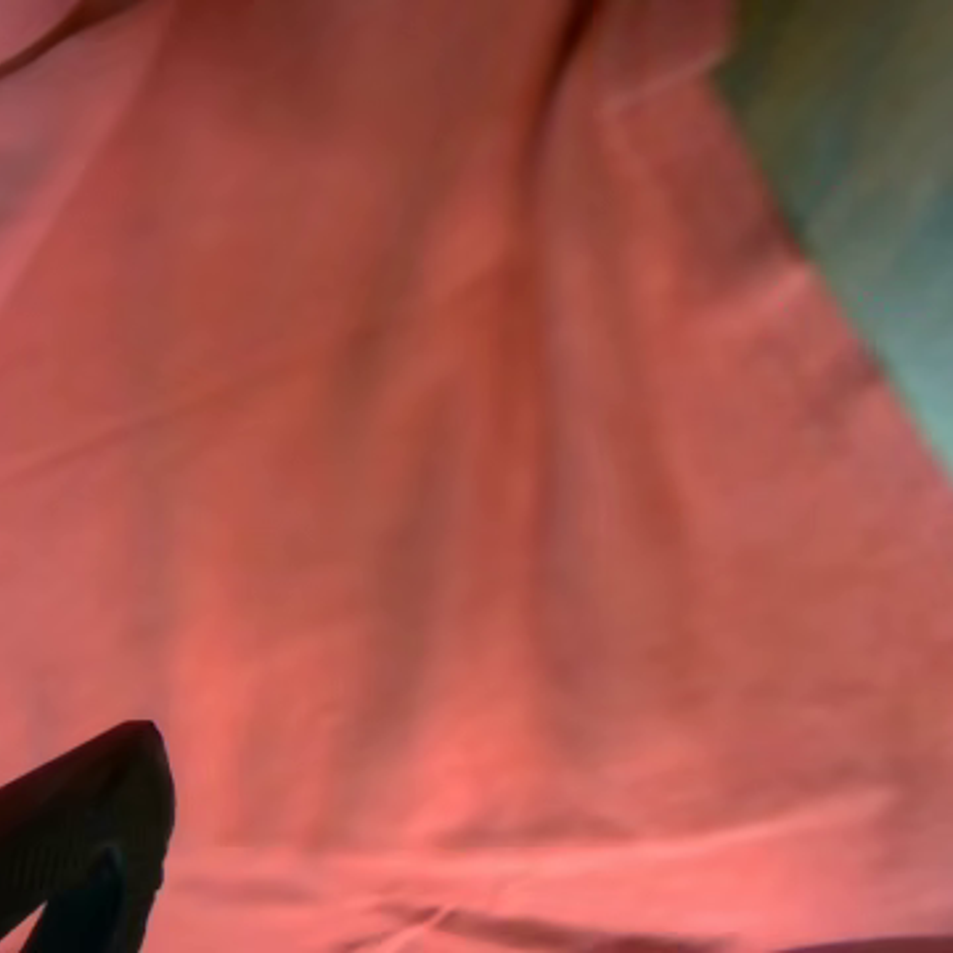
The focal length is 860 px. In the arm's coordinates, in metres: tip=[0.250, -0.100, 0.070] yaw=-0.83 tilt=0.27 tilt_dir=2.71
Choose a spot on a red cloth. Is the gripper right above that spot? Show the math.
Red cloth: at (332, 432)
Spot straight below the gripper: (694, 439)
Error right in the picture ≈ -0.080 m
Error up in the picture ≈ -0.010 m
Picture right, in the arm's axes = (cos(yaw), sin(yaw)) = (cos(-0.83), sin(-0.83)) = (0.675, -0.738)
Picture up, in the arm's axes = (-sin(yaw), cos(yaw)) = (0.738, 0.675)
Move = error right × picture right + error up × picture up = -0.080 × (0.675, -0.738) + (-0.010) × (0.738, 0.675) = (-0.061, 0.052) m
New position = tip + move = (0.250, -0.100) + (-0.061, 0.052) = (0.189, -0.048) m
Distance to move = √((-0.061)² + 0.052²) = 0.080 m
Lined up (within 0.02 m)? 0.080 ≥ 0.02, so no
